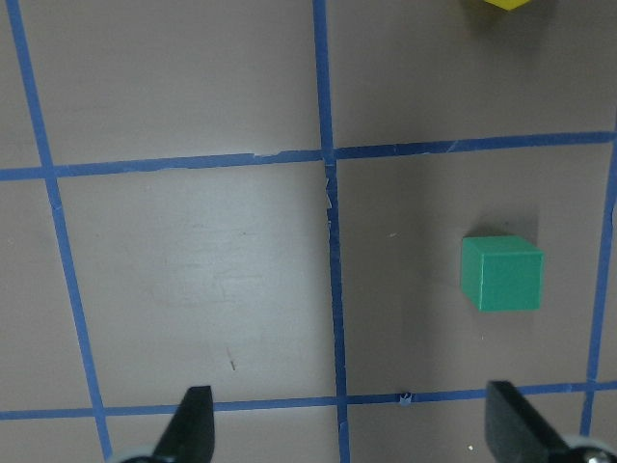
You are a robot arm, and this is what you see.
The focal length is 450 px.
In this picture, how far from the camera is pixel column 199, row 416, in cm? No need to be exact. ~13 cm.
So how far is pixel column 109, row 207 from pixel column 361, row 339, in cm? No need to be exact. ~26 cm.
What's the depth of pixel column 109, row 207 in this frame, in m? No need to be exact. ~0.39 m.
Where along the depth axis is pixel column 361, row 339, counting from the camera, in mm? ~420 mm.
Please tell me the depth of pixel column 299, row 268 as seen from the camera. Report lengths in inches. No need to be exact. ~16 in.
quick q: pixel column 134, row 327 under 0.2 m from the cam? No.
